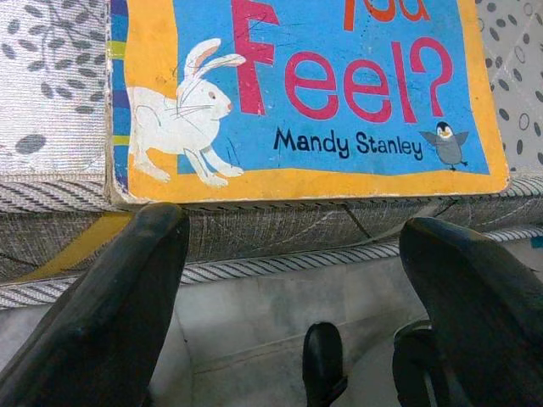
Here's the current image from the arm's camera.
Need depth of the spot at pixel 322,34 from the camera. (Unit: centimeters)
Answer:
13.7 cm
What's the depth of the spot at pixel 242,238 in this frame in centimeters?
Answer:
16.0 cm
What is the distance between the camera and the spot at pixel 344,60 in centimeters?
Answer:
13.9 cm
Find the real distance, not the image one, between the spot at pixel 18,164 and the spot at pixel 344,60. (Unit: centimeters)
Answer:
12.3 cm
What distance separates the spot at pixel 242,238 from the spot at pixel 322,34 in centimeters?
Answer:
9.4 cm
